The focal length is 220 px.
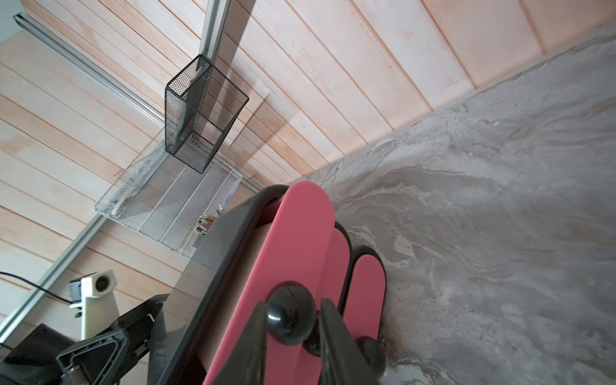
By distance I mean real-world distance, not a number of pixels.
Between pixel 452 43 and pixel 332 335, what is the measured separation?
40.4cm

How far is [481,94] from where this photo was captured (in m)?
0.29

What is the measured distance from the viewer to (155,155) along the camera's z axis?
2.345ft

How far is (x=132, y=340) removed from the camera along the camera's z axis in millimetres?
289

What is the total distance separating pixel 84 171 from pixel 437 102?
3.236ft

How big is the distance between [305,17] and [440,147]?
30.1cm

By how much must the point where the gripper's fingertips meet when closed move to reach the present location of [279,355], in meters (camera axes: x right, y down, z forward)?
(-0.009, 0.033, 0.021)

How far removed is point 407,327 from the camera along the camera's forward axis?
215mm

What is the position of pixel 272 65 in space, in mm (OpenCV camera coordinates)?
(-50, -258, 477)

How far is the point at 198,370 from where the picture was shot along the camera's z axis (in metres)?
0.14

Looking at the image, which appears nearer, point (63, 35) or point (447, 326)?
point (447, 326)

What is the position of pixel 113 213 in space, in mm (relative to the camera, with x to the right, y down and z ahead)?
(-517, 62, 610)

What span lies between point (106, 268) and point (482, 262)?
91.4cm

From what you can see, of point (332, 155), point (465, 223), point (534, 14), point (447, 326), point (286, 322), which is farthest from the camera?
point (332, 155)

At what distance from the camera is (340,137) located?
0.55 metres

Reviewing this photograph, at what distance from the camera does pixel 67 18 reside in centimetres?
62.5

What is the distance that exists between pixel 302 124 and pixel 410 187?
0.34 metres

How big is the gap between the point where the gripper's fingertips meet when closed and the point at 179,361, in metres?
0.10

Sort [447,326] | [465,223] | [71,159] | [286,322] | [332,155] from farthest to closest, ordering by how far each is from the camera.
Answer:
[71,159] → [332,155] → [465,223] → [447,326] → [286,322]

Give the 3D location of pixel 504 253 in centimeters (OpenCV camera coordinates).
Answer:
(17.9, 5.1, 18.4)

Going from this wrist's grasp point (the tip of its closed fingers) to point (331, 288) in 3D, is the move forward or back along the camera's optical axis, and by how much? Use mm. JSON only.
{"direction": "forward", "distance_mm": 98}

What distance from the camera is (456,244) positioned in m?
0.22

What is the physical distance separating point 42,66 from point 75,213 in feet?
1.53

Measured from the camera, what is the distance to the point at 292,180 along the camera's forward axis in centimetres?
80.9

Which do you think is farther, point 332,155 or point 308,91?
point 332,155

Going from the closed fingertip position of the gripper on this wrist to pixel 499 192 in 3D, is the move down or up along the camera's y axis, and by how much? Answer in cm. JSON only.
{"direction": "up", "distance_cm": 4.8}

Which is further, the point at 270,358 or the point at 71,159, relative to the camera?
the point at 71,159
